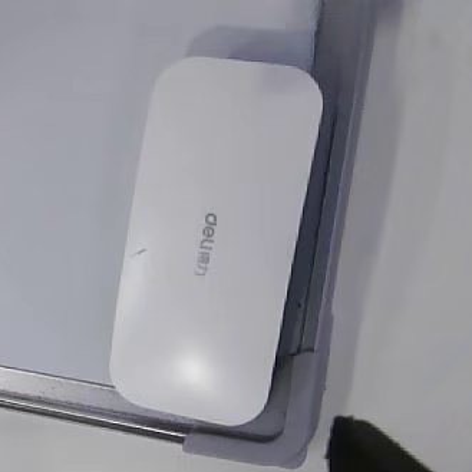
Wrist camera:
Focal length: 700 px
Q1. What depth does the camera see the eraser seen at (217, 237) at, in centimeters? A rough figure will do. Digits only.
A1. 25

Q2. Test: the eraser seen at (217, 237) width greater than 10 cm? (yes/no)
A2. No

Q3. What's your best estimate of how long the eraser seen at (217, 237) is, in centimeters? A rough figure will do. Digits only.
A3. 13

